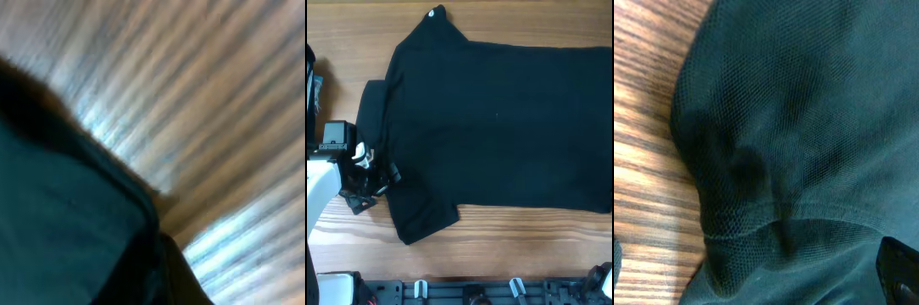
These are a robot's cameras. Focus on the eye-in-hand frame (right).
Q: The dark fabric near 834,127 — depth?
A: Maybe 10.4 cm.
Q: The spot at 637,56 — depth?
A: Maybe 6.7 cm.
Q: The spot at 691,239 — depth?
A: Maybe 10.8 cm.
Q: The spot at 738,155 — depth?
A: Maybe 9.1 cm.
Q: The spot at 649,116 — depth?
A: Maybe 7.6 cm.
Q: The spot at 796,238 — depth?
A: Maybe 11.7 cm.
